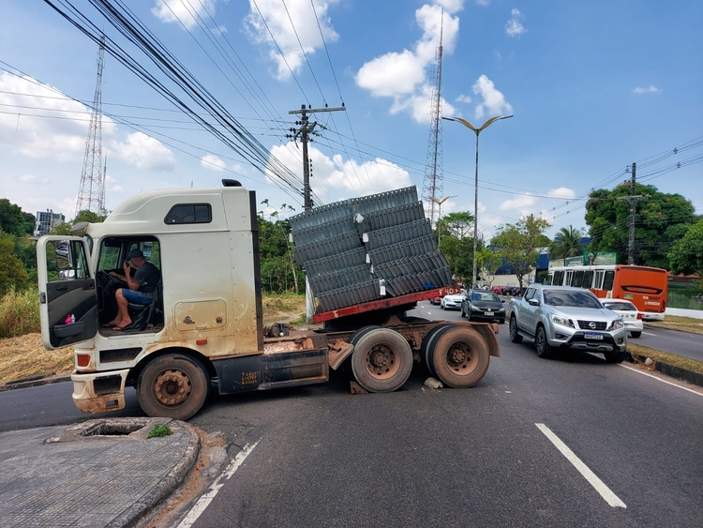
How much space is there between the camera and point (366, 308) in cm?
768

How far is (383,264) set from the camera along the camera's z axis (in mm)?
7727

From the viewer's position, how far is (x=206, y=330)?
20.5ft

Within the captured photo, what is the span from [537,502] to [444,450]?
1.24 m

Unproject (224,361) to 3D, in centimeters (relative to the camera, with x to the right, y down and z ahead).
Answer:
(-178, 137, 635)

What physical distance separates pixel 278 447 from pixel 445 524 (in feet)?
7.40

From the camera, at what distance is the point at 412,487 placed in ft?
13.2

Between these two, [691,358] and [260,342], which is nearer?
[260,342]

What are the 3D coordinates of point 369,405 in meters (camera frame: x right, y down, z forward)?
(0.27, 2.09, 6.66)

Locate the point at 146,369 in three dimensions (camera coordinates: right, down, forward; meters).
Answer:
(-2.75, 1.41, 6.07)

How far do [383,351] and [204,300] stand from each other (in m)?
3.05

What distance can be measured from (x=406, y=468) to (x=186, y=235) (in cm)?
406

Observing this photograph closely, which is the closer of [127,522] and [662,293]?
[127,522]

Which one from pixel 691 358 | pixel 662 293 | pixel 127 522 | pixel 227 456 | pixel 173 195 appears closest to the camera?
pixel 127 522

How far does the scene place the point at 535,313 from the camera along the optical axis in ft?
38.4

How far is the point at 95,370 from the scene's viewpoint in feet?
19.3

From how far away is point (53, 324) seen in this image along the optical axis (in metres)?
5.39

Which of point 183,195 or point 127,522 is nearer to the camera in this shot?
point 127,522

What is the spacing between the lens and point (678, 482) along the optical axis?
13.6ft

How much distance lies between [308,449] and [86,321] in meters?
3.26

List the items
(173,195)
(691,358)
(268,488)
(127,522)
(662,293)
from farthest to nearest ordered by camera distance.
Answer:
(662,293) → (691,358) → (173,195) → (268,488) → (127,522)

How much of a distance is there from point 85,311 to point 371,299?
4.24m

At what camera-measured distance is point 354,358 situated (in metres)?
7.21
